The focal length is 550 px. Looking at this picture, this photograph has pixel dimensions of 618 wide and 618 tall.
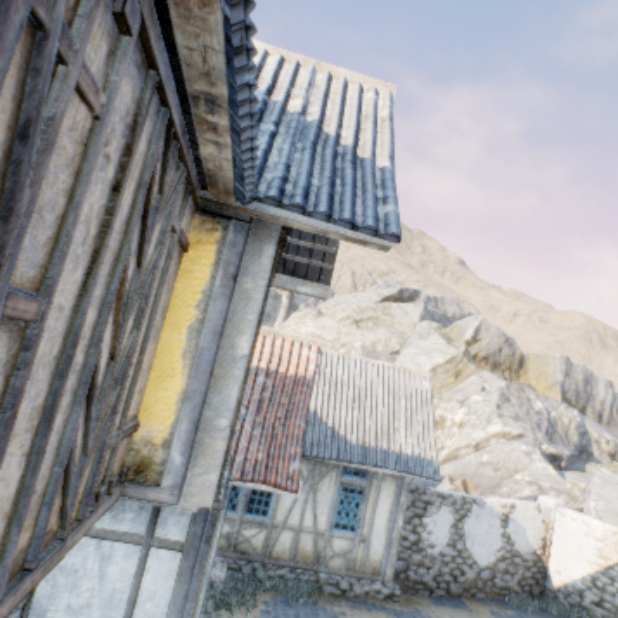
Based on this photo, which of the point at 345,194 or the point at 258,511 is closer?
the point at 345,194

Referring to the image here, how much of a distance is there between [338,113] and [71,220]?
5.56 meters

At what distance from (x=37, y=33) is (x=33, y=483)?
6.67ft

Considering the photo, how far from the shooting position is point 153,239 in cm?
421

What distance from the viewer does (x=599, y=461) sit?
106ft

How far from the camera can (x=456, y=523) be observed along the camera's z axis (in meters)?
16.7

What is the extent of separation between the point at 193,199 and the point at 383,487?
1239cm

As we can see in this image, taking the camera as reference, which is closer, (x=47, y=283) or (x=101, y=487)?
(x=47, y=283)

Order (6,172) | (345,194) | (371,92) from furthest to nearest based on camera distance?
1. (371,92)
2. (345,194)
3. (6,172)

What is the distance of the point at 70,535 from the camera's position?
12.5 feet

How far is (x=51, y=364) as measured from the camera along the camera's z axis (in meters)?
2.74

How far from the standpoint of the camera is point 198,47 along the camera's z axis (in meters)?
2.82

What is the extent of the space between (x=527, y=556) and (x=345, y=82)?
16235 mm

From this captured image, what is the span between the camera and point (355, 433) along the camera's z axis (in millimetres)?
16003

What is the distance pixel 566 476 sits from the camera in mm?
26277

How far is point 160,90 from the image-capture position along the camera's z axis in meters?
3.27

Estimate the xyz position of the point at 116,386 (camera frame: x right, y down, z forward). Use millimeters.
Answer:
(-1376, 562, 4232)

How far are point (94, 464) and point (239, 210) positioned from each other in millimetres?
2698

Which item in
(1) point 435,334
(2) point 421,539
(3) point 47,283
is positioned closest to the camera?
(3) point 47,283

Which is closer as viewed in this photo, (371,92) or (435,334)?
(371,92)

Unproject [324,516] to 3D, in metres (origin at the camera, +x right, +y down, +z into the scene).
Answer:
(0.52, 5.72, 15.50)

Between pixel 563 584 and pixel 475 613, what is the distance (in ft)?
13.0

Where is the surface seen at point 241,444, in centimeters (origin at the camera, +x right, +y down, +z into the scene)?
(-126, 264, 1116)
